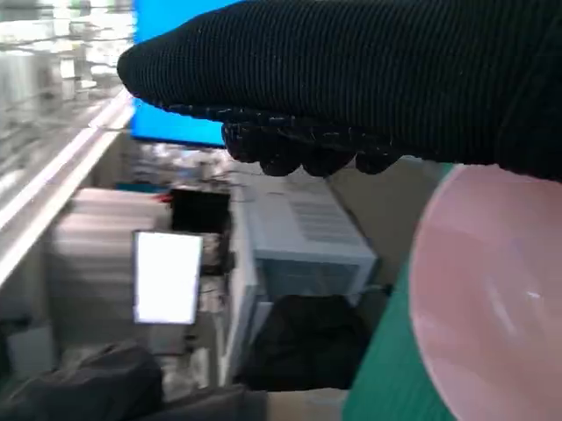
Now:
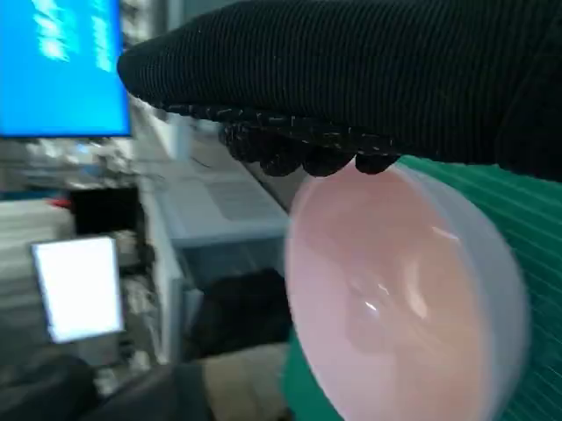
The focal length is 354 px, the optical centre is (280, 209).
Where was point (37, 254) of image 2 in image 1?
[137, 240]
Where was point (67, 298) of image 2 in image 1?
[153, 284]
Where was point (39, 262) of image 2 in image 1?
[137, 247]
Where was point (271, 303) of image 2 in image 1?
[338, 330]
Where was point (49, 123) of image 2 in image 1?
[172, 130]
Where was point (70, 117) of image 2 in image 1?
[189, 127]
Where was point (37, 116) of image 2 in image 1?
[164, 123]
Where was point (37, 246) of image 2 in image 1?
[138, 233]
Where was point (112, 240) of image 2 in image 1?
[200, 240]
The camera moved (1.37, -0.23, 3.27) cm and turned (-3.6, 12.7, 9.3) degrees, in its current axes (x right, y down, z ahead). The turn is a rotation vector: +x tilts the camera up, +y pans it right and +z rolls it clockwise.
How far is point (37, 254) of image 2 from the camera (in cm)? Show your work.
In image 1: (137, 240)
Lens distortion: small
Corrected for the turn = (137, 240) rotated by (3.6, -12.7, -9.3) degrees = (43, 252)
Shift in x = 43 - 37 = 6 px, too small to triangulate
Depth by eye ≈ 162.2 cm
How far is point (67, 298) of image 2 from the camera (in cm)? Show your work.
In image 1: (153, 284)
Lens distortion: small
Corrected for the turn = (153, 284) rotated by (3.6, -12.7, -9.3) degrees = (72, 296)
Shift in x = 72 - 67 = 5 px, too small to triangulate
Depth by eye ≈ 175.9 cm
